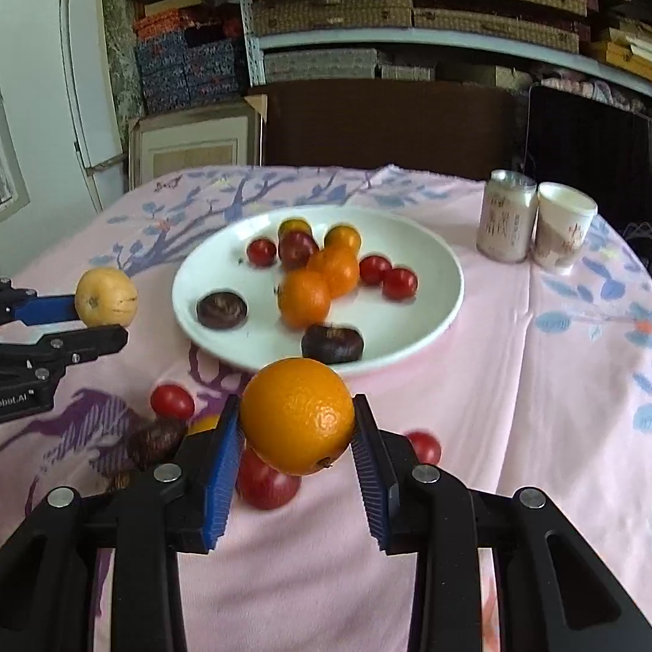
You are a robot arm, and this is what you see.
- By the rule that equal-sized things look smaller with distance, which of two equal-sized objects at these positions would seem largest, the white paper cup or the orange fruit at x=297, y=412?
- The orange fruit
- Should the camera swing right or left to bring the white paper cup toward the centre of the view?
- Right
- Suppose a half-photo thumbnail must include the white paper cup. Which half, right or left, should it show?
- Right
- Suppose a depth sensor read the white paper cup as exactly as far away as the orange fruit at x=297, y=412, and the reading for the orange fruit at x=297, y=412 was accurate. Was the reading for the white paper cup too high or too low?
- Too low
